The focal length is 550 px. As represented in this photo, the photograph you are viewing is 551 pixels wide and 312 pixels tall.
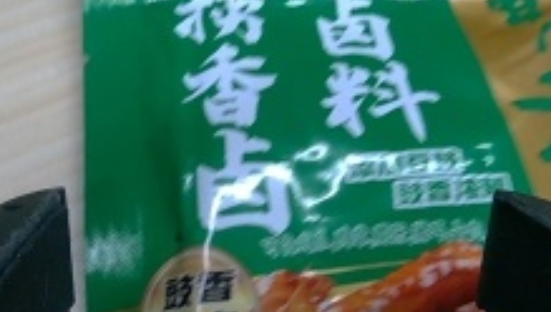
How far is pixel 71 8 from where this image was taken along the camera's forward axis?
0.527ft

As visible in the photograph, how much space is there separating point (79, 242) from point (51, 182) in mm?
19

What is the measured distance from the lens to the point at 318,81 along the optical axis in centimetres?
14.3

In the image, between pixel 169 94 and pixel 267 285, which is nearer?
pixel 267 285

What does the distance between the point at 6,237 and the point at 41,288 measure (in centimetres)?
1.1

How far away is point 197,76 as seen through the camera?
0.140 metres

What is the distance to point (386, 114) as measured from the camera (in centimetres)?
13.9

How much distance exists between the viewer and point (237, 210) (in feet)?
0.401

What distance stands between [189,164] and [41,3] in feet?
0.251

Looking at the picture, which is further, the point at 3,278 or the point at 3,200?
the point at 3,200

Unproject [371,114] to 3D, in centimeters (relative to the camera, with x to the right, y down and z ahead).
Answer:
(2.3, -1.0, 13.9)

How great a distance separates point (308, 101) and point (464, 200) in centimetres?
4.4

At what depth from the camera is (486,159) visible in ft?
0.444

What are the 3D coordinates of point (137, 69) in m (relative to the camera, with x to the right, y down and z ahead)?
(-0.036, -0.022, 0.141)

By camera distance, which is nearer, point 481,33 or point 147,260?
point 147,260

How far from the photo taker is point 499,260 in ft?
0.302

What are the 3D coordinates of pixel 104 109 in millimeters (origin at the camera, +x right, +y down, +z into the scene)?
(-44, -12, 137)

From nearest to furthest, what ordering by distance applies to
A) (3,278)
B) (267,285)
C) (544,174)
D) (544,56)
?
(3,278) → (267,285) → (544,174) → (544,56)

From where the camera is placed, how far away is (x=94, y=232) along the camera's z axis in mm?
123

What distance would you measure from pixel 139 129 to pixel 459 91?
8.2 centimetres

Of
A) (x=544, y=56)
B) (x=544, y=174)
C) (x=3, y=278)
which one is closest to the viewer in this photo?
(x=3, y=278)

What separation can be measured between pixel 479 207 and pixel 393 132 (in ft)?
0.086

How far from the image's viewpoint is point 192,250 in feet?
0.387
